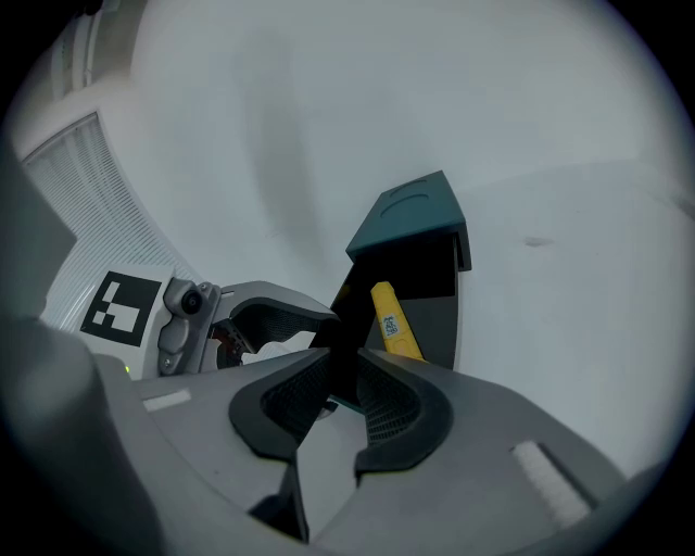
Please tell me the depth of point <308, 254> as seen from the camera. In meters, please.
Looks like 0.509 m.
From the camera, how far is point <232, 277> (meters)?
Maybe 0.690 m.
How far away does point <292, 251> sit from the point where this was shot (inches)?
Around 20.3 in.
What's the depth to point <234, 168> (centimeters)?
Estimated at 37.1 cm.
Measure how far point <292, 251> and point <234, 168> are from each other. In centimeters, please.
Just about 31.3 cm.
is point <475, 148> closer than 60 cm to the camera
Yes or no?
yes
